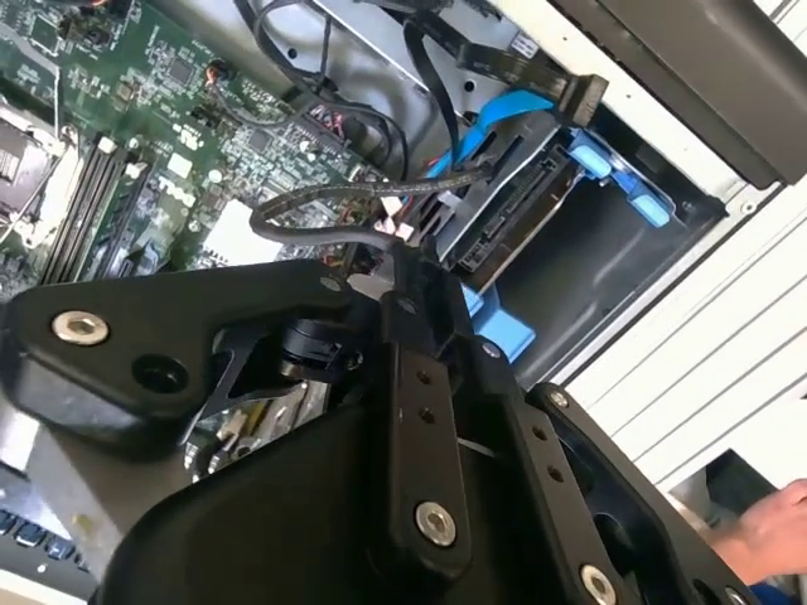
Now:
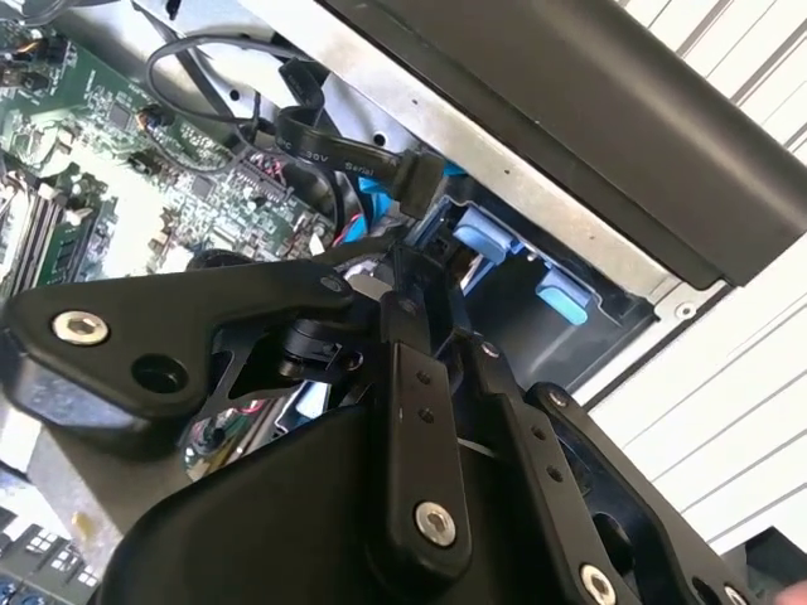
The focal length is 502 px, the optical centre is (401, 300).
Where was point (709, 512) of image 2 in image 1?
[695, 430]
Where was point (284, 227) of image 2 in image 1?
[338, 178]
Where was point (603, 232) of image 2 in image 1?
[694, 144]
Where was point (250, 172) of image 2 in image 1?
[310, 125]
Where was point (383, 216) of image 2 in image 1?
[472, 154]
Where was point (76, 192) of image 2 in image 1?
[132, 146]
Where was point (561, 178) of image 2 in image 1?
[668, 101]
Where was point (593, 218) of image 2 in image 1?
[688, 133]
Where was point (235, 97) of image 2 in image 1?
[293, 55]
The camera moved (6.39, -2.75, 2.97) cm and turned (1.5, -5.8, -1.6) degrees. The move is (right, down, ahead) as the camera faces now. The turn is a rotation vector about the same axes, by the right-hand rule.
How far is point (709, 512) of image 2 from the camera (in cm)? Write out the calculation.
Same point in image 1: (695, 430)
Lens distortion: small
Corrected for the turn = (695, 430) rotated by (-1.5, 5.8, 1.6) degrees = (766, 463)
Parallax in x = 766 - 709 = 57 px
Pixels from centre = 766 - 401 = 365 px
Depth = (focal length * move right - pixels from centre * move ahead) / parallax = (502 * 6.39 - 365 * 2.97) / 57 = (3207.78 - 1084.05) / 57 = 2123.73 / 57 = 37.3 cm
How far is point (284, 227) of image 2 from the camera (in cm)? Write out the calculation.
Same point in image 1: (338, 178)
Lens distortion: small
Corrected for the turn = (338, 178) rotated by (-1.5, 5.8, 1.6) degrees = (393, 192)
Parallax in x = 393 - 284 = 109 px
Pixels from centre = 393 - 401 = -8 px
Depth = (focal length * move right - pixels from centre * move ahead) / parallax = (502 * 6.39 - (-8) * 2.97) / 109 = (3207.78 - (-23.76)) / 109 = 3231.54 / 109 = 29.6 cm
